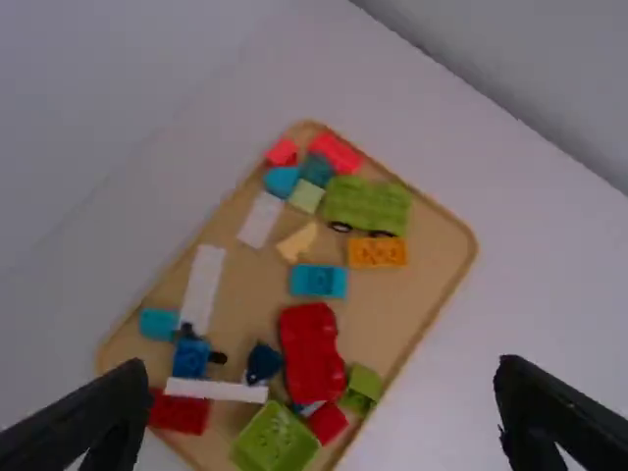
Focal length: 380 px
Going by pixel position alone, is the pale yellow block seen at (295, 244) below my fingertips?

No.

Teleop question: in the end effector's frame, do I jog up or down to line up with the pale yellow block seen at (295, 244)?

down

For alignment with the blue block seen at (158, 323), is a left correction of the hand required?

Yes.

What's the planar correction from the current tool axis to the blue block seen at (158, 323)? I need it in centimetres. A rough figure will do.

left: 17, then down: 18

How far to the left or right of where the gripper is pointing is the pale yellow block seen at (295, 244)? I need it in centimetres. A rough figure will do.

left: 3

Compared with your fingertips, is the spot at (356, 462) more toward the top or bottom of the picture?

Bottom.

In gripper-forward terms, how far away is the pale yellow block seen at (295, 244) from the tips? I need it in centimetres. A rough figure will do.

29

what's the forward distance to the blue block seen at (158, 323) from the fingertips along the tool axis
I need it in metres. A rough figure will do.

0.24

